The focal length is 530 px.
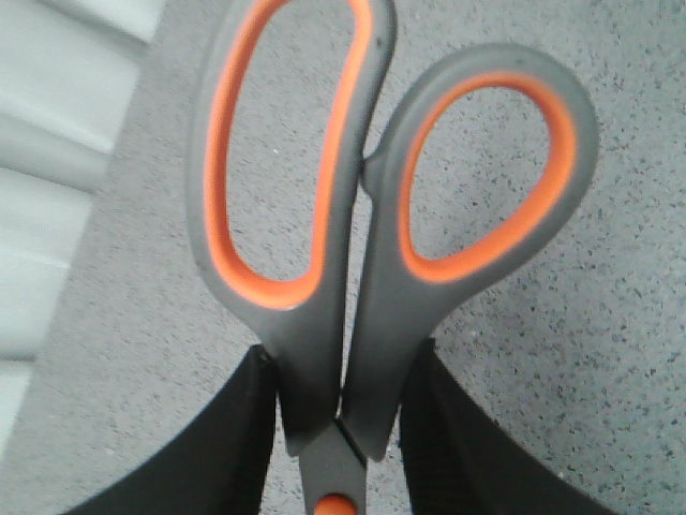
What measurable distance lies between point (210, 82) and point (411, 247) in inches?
1.76

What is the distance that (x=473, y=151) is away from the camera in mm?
311

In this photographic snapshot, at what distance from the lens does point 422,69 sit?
34.5 centimetres

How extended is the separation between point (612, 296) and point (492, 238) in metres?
0.188

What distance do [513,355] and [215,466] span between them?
0.741 ft

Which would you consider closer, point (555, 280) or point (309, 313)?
point (309, 313)

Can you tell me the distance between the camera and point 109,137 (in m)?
0.493

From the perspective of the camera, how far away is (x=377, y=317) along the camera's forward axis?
0.325 ft

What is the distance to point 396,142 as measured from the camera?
91 mm

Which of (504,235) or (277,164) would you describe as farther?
(277,164)

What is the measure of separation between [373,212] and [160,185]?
1.272 feet

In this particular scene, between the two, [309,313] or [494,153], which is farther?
[494,153]

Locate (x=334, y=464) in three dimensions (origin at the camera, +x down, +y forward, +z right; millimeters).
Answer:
(50, 116, -2)

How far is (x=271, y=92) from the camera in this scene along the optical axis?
1.351 feet

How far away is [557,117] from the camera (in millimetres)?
92

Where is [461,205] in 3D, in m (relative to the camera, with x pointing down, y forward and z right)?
(-0.018, 0.305, 0.068)

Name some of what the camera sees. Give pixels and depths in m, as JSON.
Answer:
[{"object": "scissors", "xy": [343, 246], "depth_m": 0.097}]

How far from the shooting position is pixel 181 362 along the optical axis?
0.381 m
